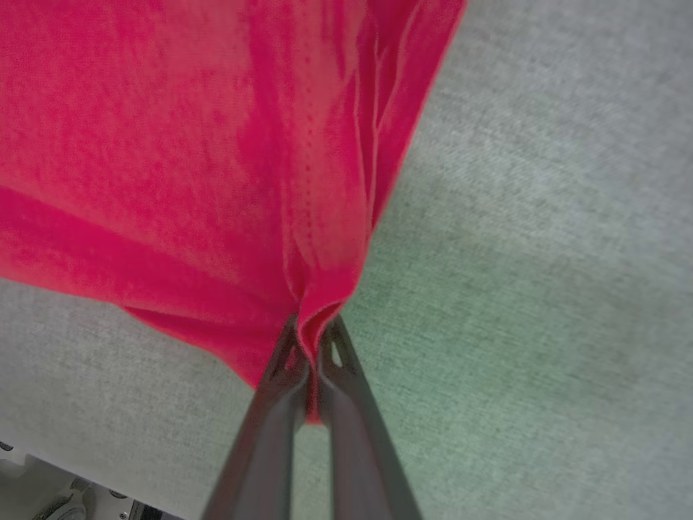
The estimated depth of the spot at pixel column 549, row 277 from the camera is 10.3 cm.
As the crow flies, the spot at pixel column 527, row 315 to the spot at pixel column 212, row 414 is 10.1 cm.
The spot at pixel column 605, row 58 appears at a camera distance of 9.4 cm.
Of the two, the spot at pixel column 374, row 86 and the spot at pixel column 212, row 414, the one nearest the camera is the spot at pixel column 374, row 86.
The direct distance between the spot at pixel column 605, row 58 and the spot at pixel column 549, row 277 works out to 5.6 cm.
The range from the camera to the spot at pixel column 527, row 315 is 10.5 cm.
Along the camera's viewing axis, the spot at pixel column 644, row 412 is 11.1 cm out.
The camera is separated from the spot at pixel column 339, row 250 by 9.1 cm.
